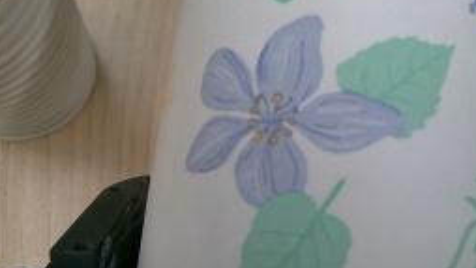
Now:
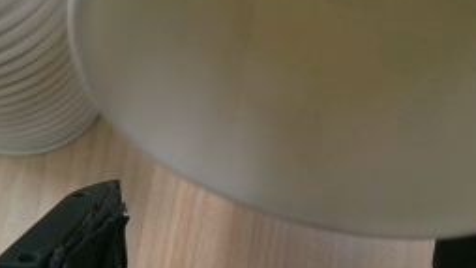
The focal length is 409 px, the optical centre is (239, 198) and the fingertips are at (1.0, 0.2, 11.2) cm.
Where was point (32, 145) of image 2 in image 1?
[36, 129]
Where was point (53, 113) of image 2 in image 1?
[51, 98]
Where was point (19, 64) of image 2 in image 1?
[14, 64]
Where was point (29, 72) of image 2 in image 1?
[24, 69]
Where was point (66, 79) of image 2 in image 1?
[59, 65]
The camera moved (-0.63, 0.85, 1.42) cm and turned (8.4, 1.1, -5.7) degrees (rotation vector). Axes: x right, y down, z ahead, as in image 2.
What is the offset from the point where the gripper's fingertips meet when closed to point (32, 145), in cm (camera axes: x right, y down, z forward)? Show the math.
In image 1: (36, 129)
Lens distortion: small
With the camera's turn undone = (36, 129) rotated by (-8.4, -1.1, 5.7) degrees = (35, 169)
Disparity in y = 169 - 145 = 24 px
Pixels from centre = 169 - 198 = -29 px
Depth = (focal length * move down - pixels from centre * move ahead) / disparity = (409 * 0.85 - (-29) * 1.42) / 24 = (347.65 - (-41.18)) / 24 = 388.83 / 24 = 16.2 cm
Right of the camera = (x - centre x) * depth / focal length = (32 - 239) * 16.2 / 409 = -8.2 cm
Down from the camera = (y - centre y) * depth / focal length = (145 - 198) * 16.2 / 409 = -2.1 cm
Offset = (right, down, depth) - fingertips = (-8.2, -2.1, 16.2) - (1.0, 0.2, 11.2) = (-9.2, -2.3, 5.0) cm
Between the fingers? no
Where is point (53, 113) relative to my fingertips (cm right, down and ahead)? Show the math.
In image 1: (51, 98)
Lens distortion: small
With the camera's turn undone = (51, 98) rotated by (-8.4, -1.1, 5.7) degrees = (55, 141)
Disparity in y = 141 - 113 = 28 px
Pixels from centre = 141 - 198 = -57 px
Depth = (focal length * move down - pixels from centre * move ahead) / disparity = (409 * 0.85 - (-57) * 1.42) / 28 = (347.65 - (-80.94)) / 28 = 428.59 / 28 = 15.3 cm
Right of the camera = (x - centre x) * depth / focal length = (53 - 239) * 15.3 / 409 = -7.0 cm
Down from the camera = (y - centre y) * depth / focal length = (113 - 198) * 15.3 / 409 = -3.2 cm
Offset = (right, down, depth) - fingertips = (-7.0, -3.2, 15.3) - (1.0, 0.2, 11.2) = (-8.0, -3.4, 4.1) cm
Between the fingers? no
